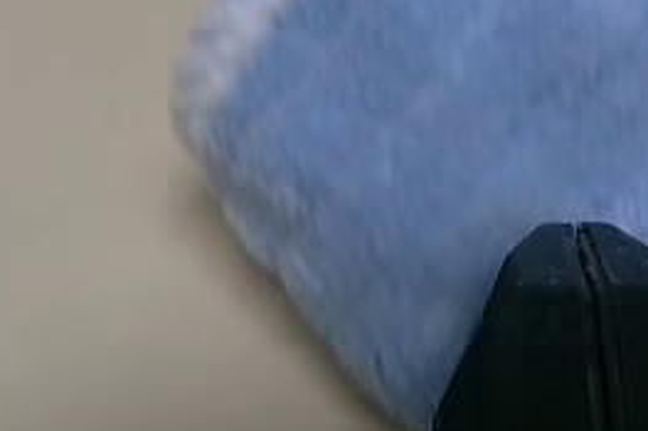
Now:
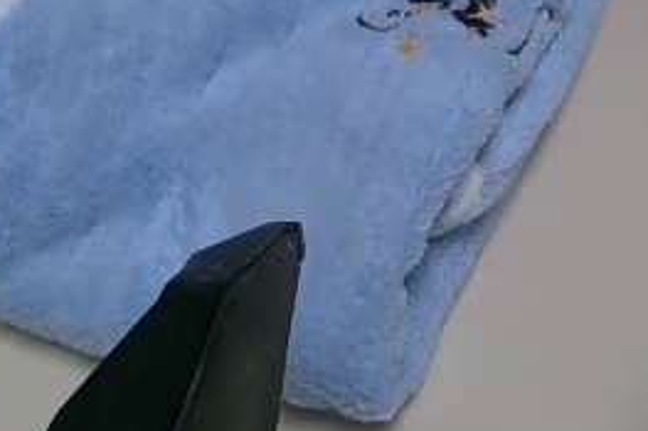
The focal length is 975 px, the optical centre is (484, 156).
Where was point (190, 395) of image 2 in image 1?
on the gripper
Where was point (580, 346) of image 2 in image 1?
out of view
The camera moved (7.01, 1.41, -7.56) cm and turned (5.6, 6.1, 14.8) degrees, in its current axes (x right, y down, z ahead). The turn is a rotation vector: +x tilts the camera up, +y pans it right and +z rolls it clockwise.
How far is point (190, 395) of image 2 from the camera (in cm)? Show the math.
Match in image 1: it moves with the camera, so can't triangulate
Estimated depth ≈ 8.3 cm
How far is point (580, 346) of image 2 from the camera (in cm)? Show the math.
Match in image 1: out of view, so can't triangulate
Estimated depth ≈ 19.4 cm
